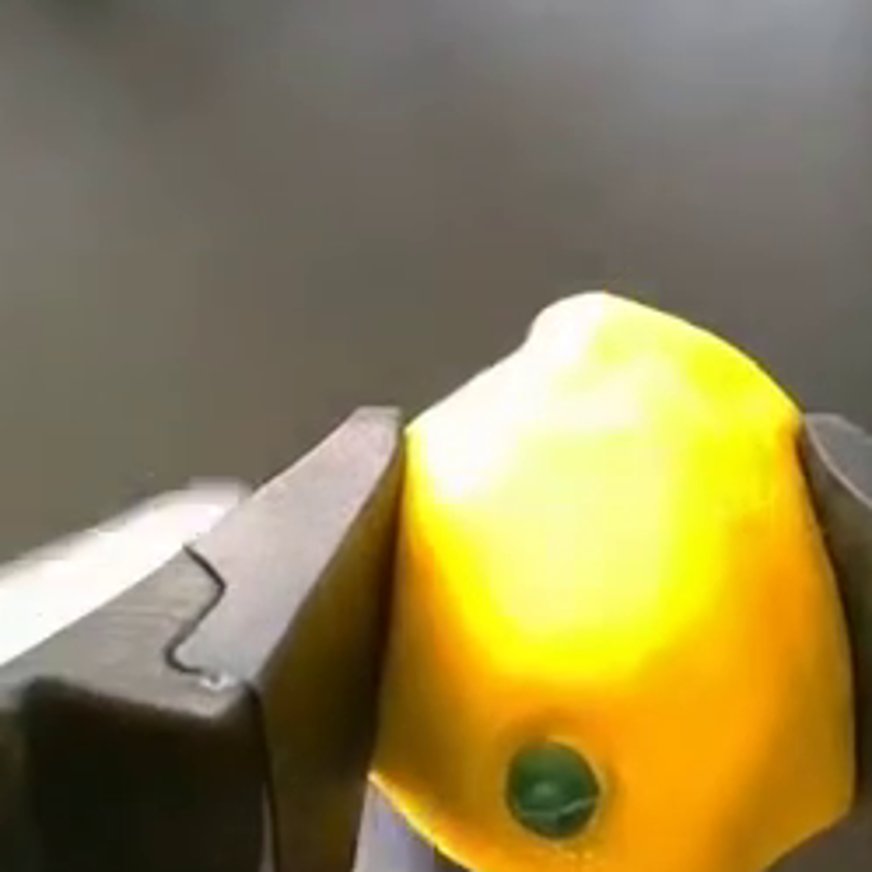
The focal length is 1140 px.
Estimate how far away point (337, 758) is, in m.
0.08
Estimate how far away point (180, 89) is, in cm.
36.4
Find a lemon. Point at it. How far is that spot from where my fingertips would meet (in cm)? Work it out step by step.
Where the fingertips would meet: pixel (605, 478), depth ≈ 11.0 cm
Lemon: pixel (618, 709), depth ≈ 7.9 cm
Ahead = object depth - fingertip depth = 7.9 - 11.0 = -3.1 cm
Right of the fingertips ≈ -0.2 cm
Down from the fingertips ≈ 1.1 cm
Straight-line distance = √(ahead² + right² + down²) = √((-3.1)² + (-0.2)² + 1.1²) = 3.3 cm
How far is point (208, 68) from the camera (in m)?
0.36
